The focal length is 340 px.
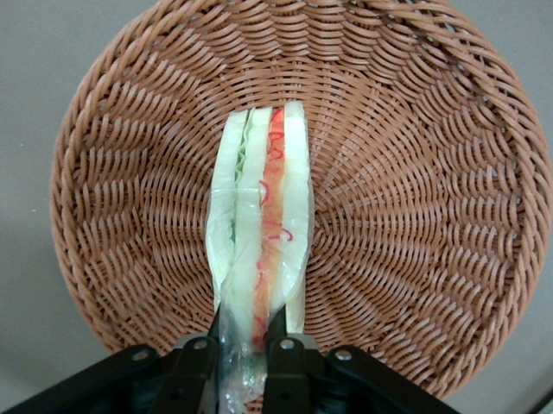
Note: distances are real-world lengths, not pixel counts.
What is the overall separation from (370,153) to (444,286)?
108 millimetres

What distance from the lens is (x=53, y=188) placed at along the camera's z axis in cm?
20.0

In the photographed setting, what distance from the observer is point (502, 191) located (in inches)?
7.61

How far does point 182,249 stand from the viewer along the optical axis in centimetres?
24.8

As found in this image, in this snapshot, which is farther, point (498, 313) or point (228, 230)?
point (498, 313)

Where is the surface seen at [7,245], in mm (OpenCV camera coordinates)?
(-221, 28, 271)

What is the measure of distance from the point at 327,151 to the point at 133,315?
177 millimetres

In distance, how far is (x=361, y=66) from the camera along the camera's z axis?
0.207m

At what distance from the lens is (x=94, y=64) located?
18.0cm

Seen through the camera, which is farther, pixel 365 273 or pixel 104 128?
pixel 365 273

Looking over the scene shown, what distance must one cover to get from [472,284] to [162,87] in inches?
9.19

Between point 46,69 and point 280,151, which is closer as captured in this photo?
point 280,151

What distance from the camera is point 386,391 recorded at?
9.2 cm

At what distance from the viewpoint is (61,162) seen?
0.195m

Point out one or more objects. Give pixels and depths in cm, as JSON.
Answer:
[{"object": "sandwich", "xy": [259, 224], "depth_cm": 16.0}, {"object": "basket", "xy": [415, 216], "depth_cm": 23.0}]

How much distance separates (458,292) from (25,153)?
329mm

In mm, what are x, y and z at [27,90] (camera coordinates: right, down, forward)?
(-181, -87, 240)

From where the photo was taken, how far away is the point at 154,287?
25.3 cm
